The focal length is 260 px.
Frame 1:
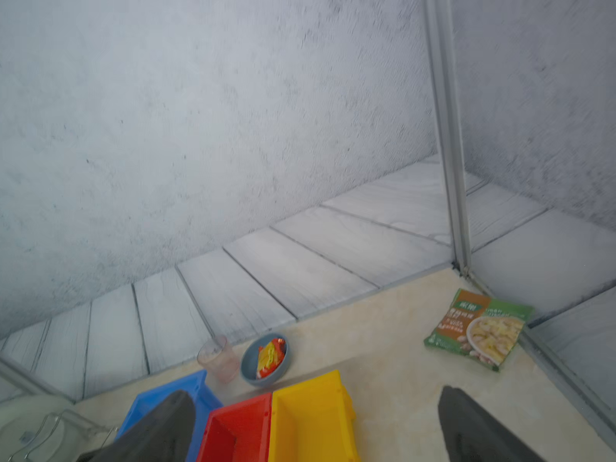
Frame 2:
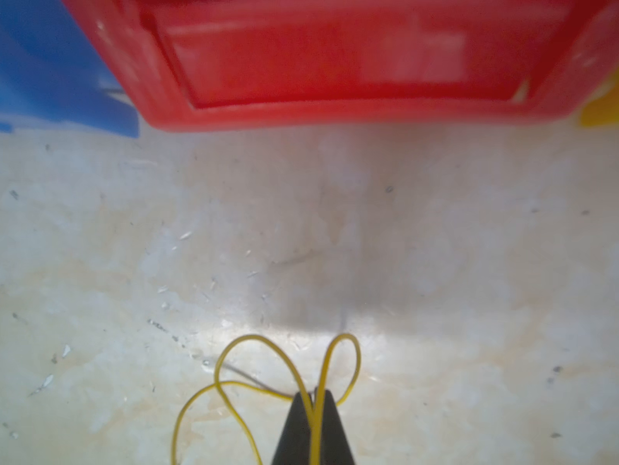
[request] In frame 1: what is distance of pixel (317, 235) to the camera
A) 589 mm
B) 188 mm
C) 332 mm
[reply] A)
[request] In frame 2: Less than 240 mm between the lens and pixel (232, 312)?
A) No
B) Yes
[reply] B)
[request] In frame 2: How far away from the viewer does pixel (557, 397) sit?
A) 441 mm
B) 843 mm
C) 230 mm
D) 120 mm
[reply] D)
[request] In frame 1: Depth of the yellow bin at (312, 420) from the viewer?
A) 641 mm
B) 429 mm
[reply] B)
